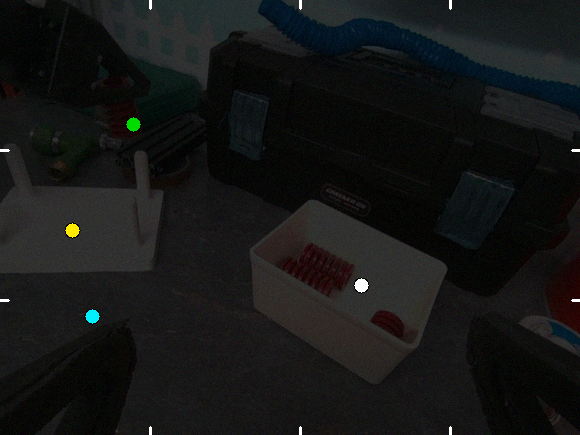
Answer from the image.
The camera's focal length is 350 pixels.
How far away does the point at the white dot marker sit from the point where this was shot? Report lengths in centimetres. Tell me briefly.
The camera is 36.5 cm from the point at the white dot marker.
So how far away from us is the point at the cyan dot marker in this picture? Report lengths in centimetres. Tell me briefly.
Its depth is about 29.4 cm.
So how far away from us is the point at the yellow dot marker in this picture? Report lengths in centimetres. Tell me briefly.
It's 35.0 cm away.
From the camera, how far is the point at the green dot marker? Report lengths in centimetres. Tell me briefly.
That's 33.4 cm.
